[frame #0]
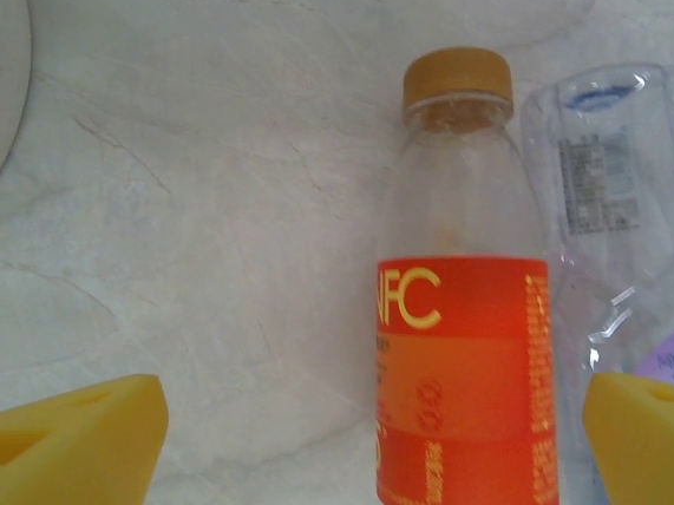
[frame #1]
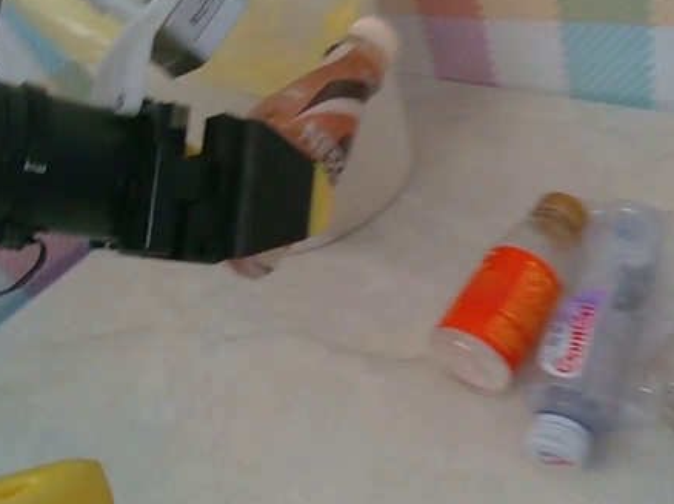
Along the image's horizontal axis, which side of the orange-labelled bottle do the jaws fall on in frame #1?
left
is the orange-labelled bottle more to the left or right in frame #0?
right
